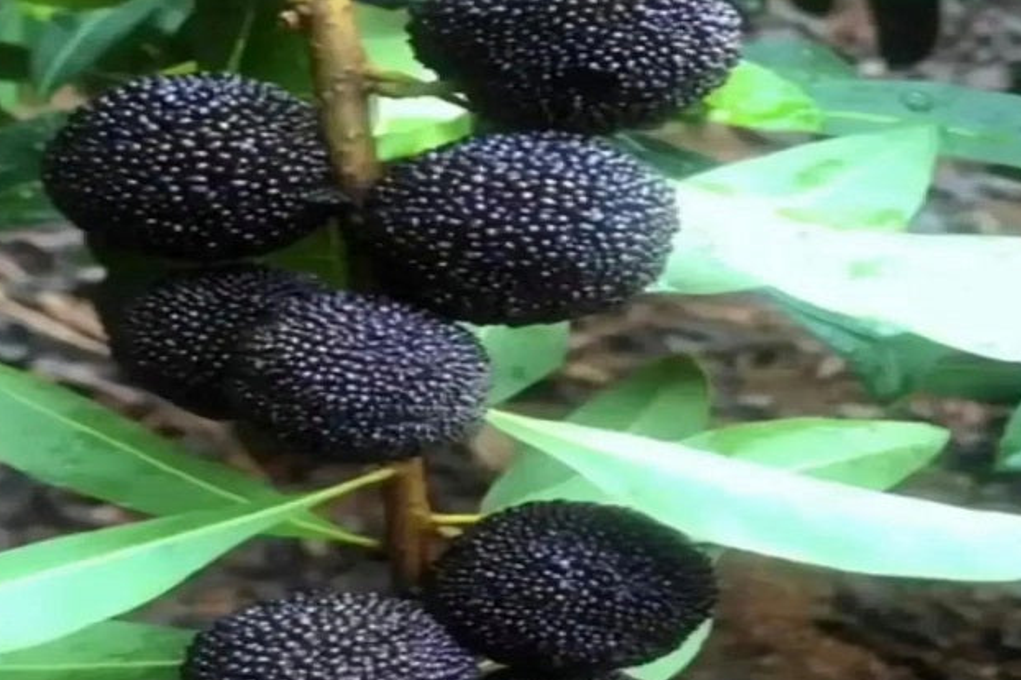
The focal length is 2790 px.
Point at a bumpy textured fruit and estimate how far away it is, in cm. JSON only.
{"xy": [578, 28], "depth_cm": 24.4}
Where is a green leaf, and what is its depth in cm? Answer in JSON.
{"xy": [86, 444], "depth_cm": 28.7}
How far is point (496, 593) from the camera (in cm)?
25.9
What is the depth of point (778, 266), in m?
0.25
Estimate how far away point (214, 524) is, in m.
0.27
